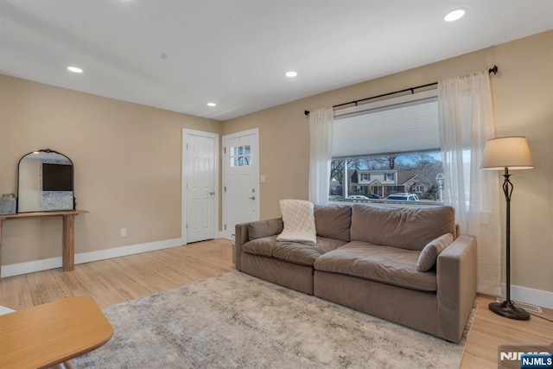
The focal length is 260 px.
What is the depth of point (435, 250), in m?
1.920
